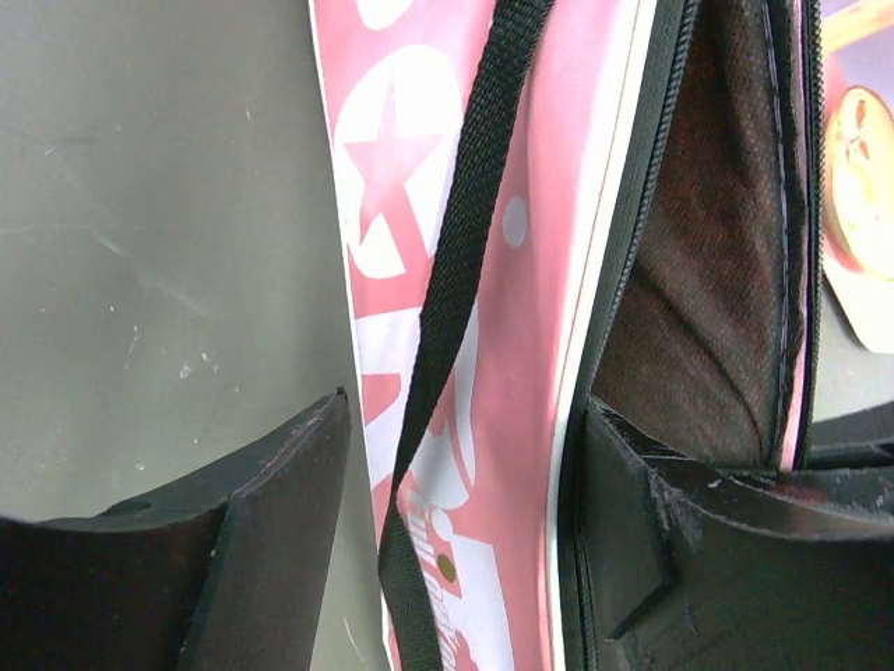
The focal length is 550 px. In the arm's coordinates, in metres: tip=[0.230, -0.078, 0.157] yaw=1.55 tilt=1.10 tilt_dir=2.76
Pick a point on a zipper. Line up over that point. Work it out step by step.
Zipper: at (812, 20)
Spot straight below the gripper: (457, 406)
Gap right in the picture ≈ 0.035 m
Gap up in the picture ≈ 0.080 m
Picture right, in the arm's axes = (cos(yaw), sin(yaw)) = (cos(1.55), sin(1.55)) = (0.021, 1.000)
Picture up, in the arm's axes = (-sin(yaw), cos(yaw)) = (-1.000, 0.021)
Move = gap right × picture right + gap up × picture up = 0.035 × (0.021, 1.000) + 0.080 × (-1.000, 0.021) = (-0.079, 0.037) m
New position = tip + move = (0.230, -0.078) + (-0.079, 0.037) = (0.151, -0.041) m
Length of the move = √((-0.079)² + 0.037²) = 0.087 m
Lined up before moving (within 0.02 m)? 0.087 ≥ 0.02, so no
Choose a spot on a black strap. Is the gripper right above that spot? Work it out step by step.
Black strap: at (520, 20)
Spot straight below the gripper: (457, 406)
Gap right in the picture ≈ -0.014 m (measured parallel to the ground, though from here the point appears right of the landing spot)
Gap up in the picture ≈ 0.082 m
Picture right, in the arm's axes = (cos(yaw), sin(yaw)) = (cos(1.55), sin(1.55)) = (0.021, 1.000)
Picture up, in the arm's axes = (-sin(yaw), cos(yaw)) = (-1.000, 0.021)
Move = gap right × picture right + gap up × picture up = -0.014 × (0.021, 1.000) + 0.082 × (-1.000, 0.021) = (-0.082, -0.012) m
New position = tip + move = (0.230, -0.078) + (-0.082, -0.012) = (0.148, -0.090) m
Length of the move = √((-0.082)² + (-0.012)²) = 0.083 m
Lined up (within 0.02 m)? 0.083 ≥ 0.02, so no
